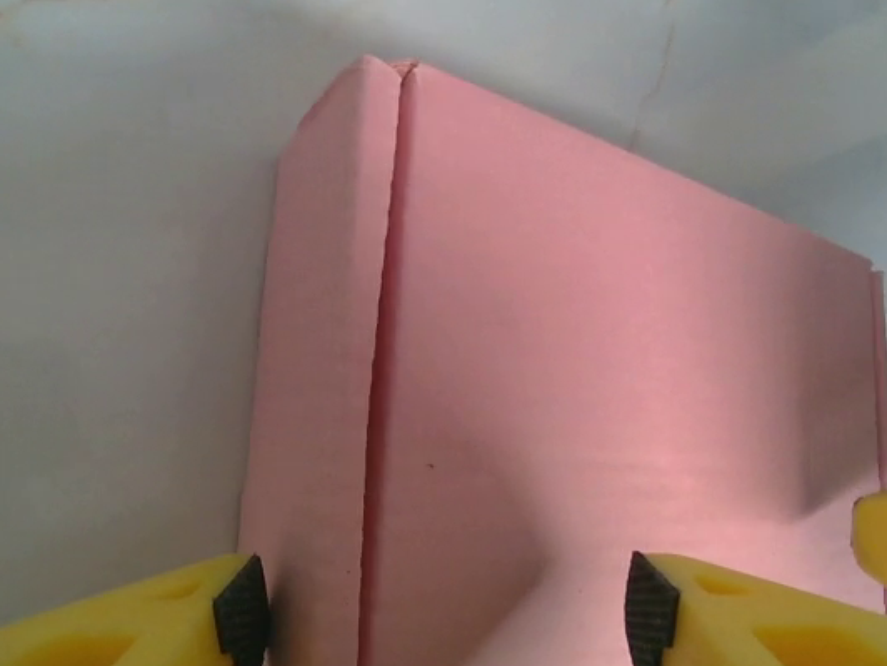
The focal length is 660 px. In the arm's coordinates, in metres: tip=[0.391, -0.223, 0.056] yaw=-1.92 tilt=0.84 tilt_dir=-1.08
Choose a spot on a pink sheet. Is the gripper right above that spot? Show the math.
Pink sheet: pixel (624, 361)
Spot straight below the gripper: (448, 587)
Offset right in the image ≈ 0.037 m
Offset up in the image ≈ 0.034 m
Image right, in the arm's axes = (cos(yaw), sin(yaw)) = (cos(-1.92), sin(-1.92)) = (-0.342, -0.940)
Image up, in the arm's axes = (-sin(yaw), cos(yaw)) = (0.940, -0.342)
Move = offset right × image right + offset up × image up = 0.037 × (-0.342, -0.940) + 0.034 × (0.940, -0.342) = (0.019, -0.046) m
Target = tip + move = (0.391, -0.223) + (0.019, -0.046) = (0.410, -0.269) m
Distance to move = √(0.019² + (-0.046)²) = 0.050 m
Lined up (within 0.02 m)? 0.050 ≥ 0.02, so no
